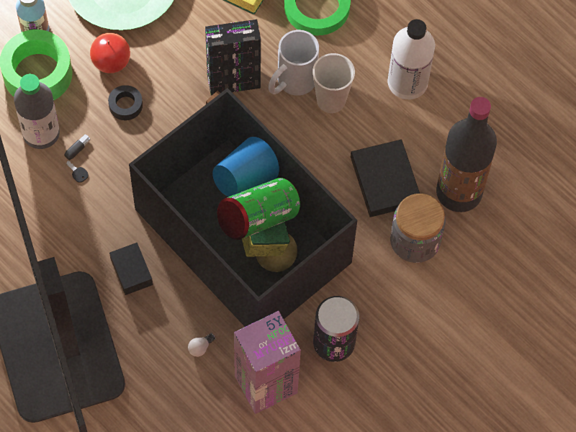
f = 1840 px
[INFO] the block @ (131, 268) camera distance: 2.90 metres
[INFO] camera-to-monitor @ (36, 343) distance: 2.86 metres
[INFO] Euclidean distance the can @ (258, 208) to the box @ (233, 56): 0.32 metres
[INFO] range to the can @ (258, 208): 2.75 metres
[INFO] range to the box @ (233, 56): 2.95 metres
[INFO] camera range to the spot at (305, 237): 2.95 metres
